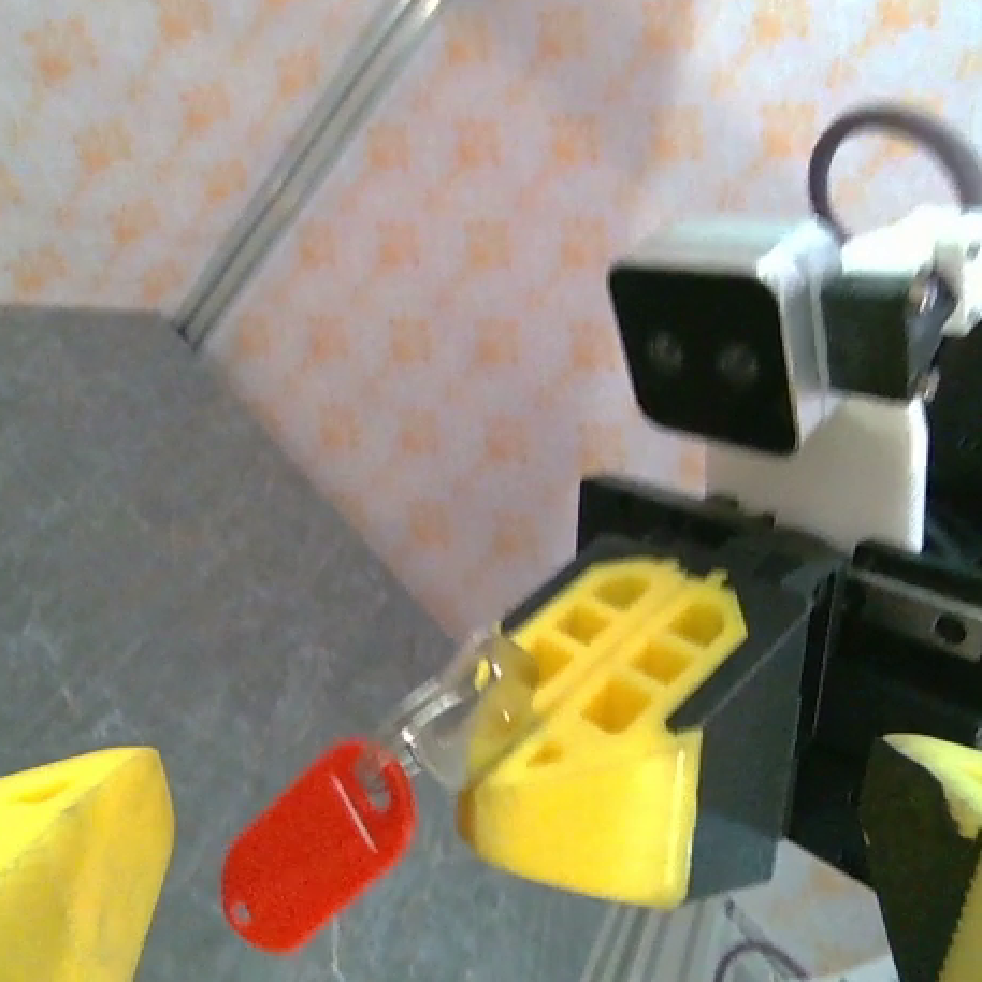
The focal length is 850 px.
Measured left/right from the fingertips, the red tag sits 30 mm to the left.
